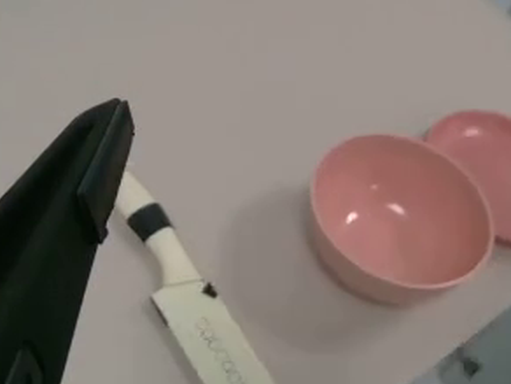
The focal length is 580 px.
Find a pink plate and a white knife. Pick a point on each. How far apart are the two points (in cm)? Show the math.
Pink plate: pixel (508, 179), depth ~ 60.3 cm
White knife: pixel (198, 334), depth ~ 41.0 cm
Difference across the image ~ 30.6 cm
Depth difference = 60.3 - 41.0 = 19.3 cm
Distance = sqrt(difference across the image**2 + depth difference**2) = sqrt(30.6**2 + 19.3**2) = 36.2 cm
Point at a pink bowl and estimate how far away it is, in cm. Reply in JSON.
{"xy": [398, 214], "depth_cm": 51.7}
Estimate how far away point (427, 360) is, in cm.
44.5
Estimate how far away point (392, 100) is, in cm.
64.8
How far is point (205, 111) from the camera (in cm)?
57.1
